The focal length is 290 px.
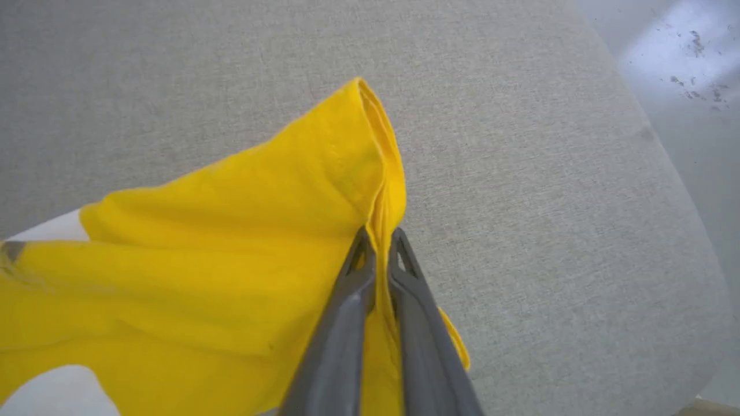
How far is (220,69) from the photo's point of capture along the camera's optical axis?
0.554 feet

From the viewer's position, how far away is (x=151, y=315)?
4.76 inches

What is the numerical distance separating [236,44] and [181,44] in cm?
3.4

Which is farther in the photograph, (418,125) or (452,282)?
(418,125)

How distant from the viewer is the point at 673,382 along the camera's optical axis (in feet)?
0.474

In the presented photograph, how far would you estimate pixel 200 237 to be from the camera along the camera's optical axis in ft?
0.434

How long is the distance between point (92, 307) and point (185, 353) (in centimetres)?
4.5

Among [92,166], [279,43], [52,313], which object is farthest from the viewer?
[279,43]

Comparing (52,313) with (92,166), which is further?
(92,166)

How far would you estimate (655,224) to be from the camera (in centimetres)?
17.1

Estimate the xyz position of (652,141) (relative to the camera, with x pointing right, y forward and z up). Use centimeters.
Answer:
(19.6, 19.3, 4.7)

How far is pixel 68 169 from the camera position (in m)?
0.142

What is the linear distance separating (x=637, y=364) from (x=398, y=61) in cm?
22.0

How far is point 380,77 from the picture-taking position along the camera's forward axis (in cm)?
17.9

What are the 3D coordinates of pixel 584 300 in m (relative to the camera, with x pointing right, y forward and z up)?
(0.115, 0.152, -0.050)

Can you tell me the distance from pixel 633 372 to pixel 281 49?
0.271 meters

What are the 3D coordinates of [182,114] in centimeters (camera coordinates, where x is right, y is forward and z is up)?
(-10.5, 15.7, 5.2)

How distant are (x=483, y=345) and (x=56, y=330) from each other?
19.5 centimetres

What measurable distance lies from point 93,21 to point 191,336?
216 mm

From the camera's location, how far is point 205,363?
0.408 feet

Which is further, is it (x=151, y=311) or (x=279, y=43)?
(x=279, y=43)

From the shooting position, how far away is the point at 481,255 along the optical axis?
0.152m

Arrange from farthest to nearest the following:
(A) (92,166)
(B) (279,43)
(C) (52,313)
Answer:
(B) (279,43) → (A) (92,166) → (C) (52,313)
